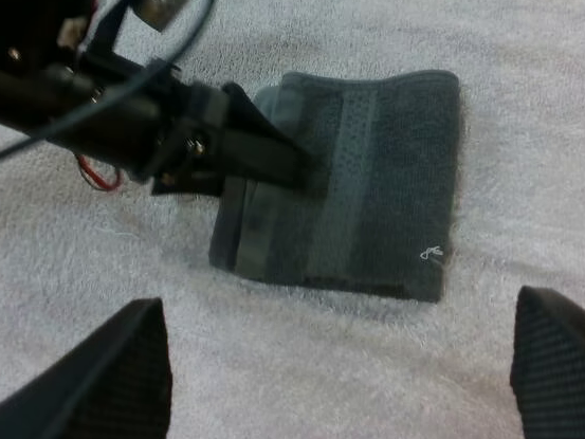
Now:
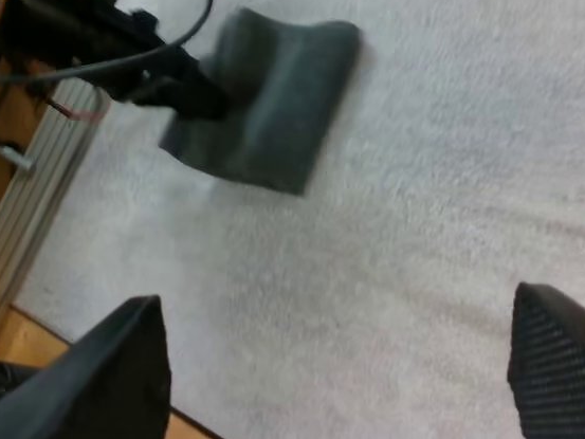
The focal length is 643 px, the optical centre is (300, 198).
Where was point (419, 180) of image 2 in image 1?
hidden
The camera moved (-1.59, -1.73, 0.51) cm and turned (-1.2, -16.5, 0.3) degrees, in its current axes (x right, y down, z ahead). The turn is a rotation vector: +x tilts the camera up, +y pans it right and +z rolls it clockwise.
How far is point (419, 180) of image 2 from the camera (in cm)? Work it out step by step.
Match in image 1: hidden, so can't triangulate
Depth ≈ 46.3 cm
